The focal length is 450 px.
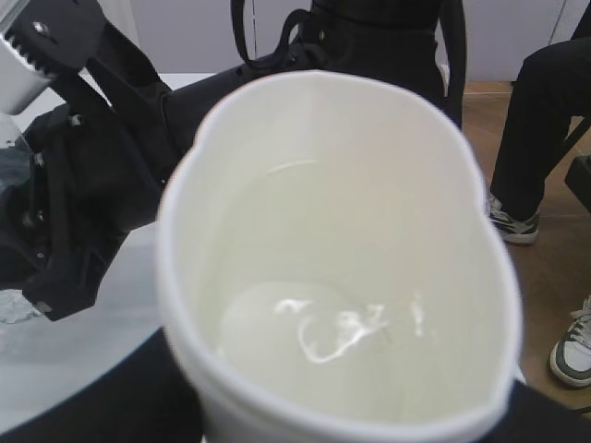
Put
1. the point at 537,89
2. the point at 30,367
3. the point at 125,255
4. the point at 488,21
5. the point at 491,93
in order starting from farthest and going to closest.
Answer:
the point at 491,93 → the point at 488,21 → the point at 537,89 → the point at 125,255 → the point at 30,367

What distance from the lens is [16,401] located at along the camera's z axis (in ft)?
0.757

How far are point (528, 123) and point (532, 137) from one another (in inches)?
1.60

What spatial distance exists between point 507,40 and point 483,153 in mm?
406

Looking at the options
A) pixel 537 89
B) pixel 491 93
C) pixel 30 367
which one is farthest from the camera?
pixel 491 93

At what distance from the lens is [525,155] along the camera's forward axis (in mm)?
1214

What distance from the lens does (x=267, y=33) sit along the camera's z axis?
1515 mm

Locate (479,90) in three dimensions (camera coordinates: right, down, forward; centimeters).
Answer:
(82.0, -51.7, 203.9)

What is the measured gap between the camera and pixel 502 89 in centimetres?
206.1

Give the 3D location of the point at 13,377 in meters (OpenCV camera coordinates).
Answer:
(-0.148, 0.090, 0.240)

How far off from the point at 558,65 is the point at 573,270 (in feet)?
1.949

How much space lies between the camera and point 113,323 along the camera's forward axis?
26.8 centimetres

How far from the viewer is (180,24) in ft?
4.755

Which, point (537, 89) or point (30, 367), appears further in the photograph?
point (537, 89)

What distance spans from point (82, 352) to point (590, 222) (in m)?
1.614

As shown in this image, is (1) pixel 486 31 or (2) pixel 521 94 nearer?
(2) pixel 521 94

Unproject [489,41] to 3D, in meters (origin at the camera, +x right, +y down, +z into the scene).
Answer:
(0.685, -0.586, 1.618)

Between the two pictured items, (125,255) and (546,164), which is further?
(546,164)

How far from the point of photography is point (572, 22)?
5.318ft

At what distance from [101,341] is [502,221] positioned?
1299 mm

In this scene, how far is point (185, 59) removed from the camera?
59.89 inches

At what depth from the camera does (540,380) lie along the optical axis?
1.054 meters

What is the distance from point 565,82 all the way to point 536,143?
0.549ft
